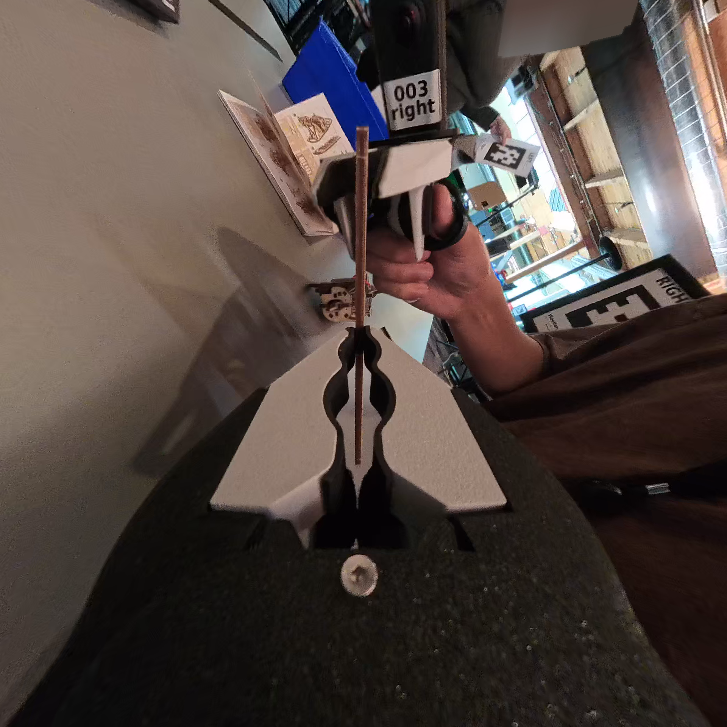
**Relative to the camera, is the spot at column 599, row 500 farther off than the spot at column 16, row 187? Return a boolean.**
True

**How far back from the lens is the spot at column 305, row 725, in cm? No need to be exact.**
It's roughly 4 centimeters from the lens.

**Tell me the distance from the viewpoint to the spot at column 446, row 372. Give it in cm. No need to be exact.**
326 centimeters.

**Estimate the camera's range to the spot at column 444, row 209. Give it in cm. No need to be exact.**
I'd say 21 centimeters.

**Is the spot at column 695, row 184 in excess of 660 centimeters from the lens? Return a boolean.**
False

